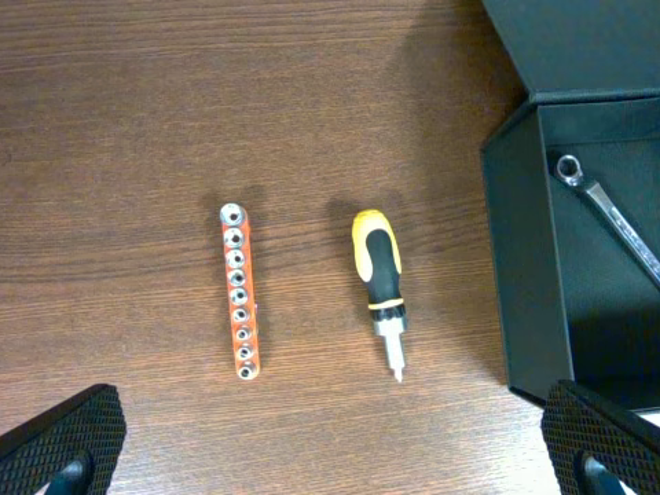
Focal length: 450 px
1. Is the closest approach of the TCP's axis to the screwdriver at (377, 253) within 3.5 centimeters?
no
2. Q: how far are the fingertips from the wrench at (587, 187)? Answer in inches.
~11.9 inches
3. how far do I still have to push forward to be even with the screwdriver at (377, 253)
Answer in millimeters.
~193 millimeters
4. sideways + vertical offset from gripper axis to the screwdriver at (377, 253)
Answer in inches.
right by 1.1 inches and down by 2.4 inches
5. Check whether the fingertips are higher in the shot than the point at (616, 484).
yes
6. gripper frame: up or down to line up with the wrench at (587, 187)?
down
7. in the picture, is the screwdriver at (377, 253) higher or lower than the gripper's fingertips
higher
